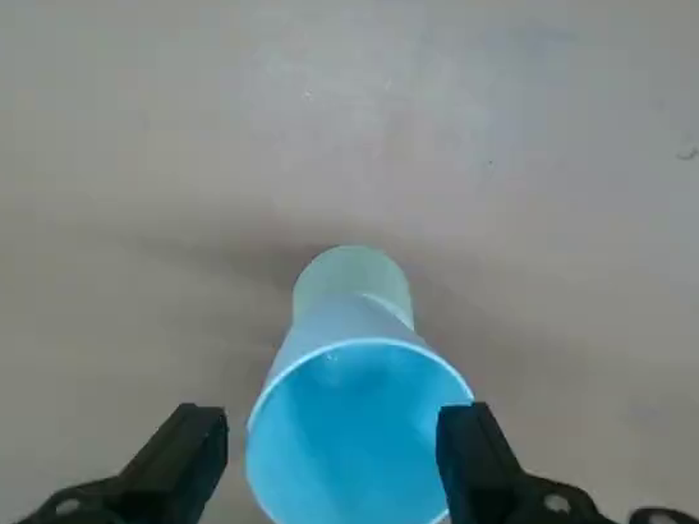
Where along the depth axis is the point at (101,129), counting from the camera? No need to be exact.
That's 30 centimeters.
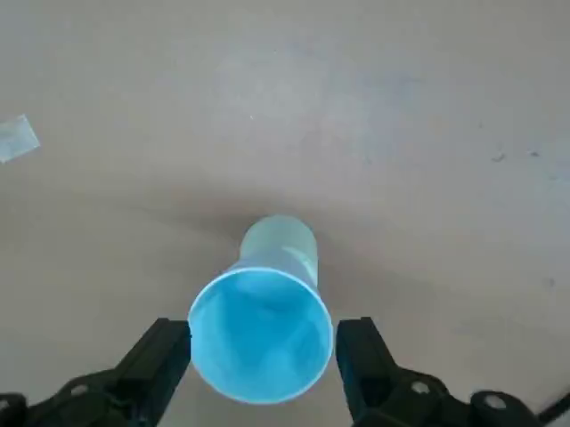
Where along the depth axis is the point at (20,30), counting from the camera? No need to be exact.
That's 30 centimeters.
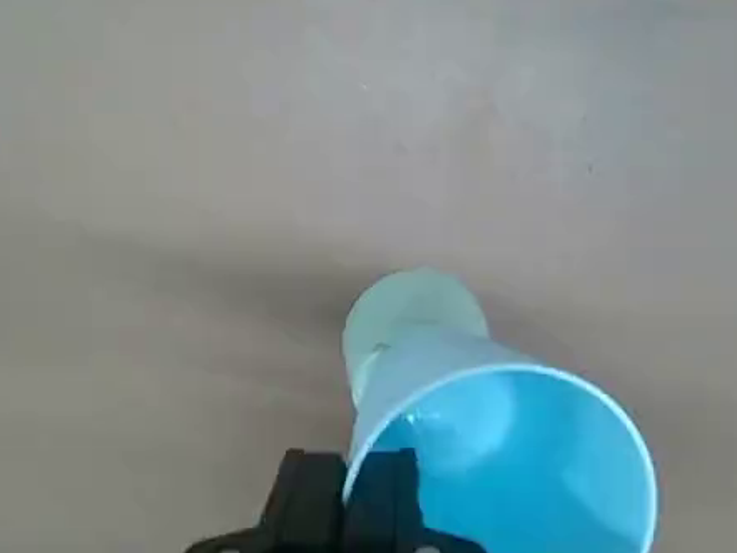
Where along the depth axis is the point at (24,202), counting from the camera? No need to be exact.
That's 34 centimeters.
